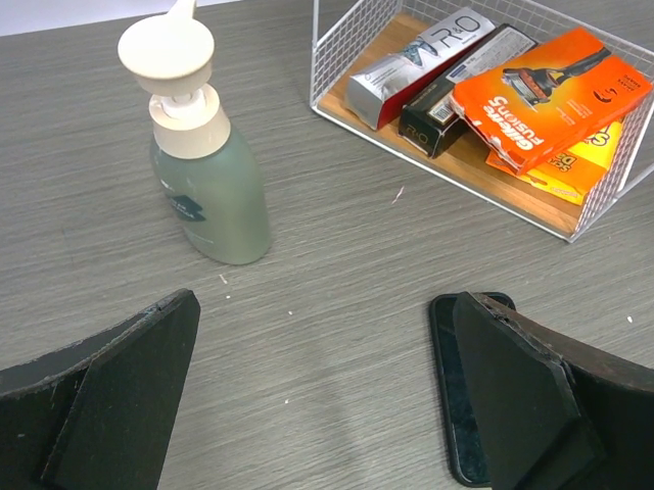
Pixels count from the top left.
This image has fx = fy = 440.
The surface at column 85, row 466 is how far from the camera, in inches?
3.2 in.
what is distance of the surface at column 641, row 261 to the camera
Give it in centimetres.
41.6 cm.
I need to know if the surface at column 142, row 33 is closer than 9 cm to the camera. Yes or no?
No.
